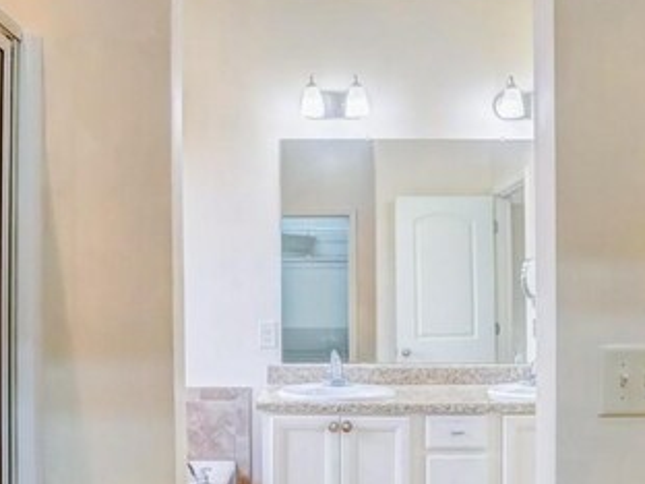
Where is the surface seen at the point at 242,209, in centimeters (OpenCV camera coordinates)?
(-38, -14, 307)

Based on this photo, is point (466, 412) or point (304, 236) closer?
point (466, 412)

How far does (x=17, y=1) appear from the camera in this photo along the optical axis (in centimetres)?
124

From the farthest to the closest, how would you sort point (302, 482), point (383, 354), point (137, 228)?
point (383, 354) → point (302, 482) → point (137, 228)

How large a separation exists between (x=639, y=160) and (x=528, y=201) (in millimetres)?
1873

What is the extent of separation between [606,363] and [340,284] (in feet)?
6.22

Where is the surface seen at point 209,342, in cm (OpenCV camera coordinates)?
(-53, 47, 300)

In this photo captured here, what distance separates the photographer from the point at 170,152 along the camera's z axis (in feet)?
4.04

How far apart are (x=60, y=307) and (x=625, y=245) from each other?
1.04 metres

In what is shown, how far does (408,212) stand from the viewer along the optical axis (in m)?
3.10

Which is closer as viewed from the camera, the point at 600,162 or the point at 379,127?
the point at 600,162

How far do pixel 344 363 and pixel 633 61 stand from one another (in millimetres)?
2003

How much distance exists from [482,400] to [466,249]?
0.74 meters

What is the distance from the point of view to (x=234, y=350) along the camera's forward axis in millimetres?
3002

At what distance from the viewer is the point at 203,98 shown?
309 centimetres

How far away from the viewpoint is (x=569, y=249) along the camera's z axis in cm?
122

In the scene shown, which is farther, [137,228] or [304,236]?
[304,236]

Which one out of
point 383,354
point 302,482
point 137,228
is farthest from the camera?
point 383,354

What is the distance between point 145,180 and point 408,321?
2.02 meters

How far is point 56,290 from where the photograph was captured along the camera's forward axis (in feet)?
3.89

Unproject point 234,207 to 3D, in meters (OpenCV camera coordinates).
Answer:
(-0.41, -0.15, 3.07)

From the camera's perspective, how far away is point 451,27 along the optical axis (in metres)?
3.17

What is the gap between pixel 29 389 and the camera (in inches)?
45.3
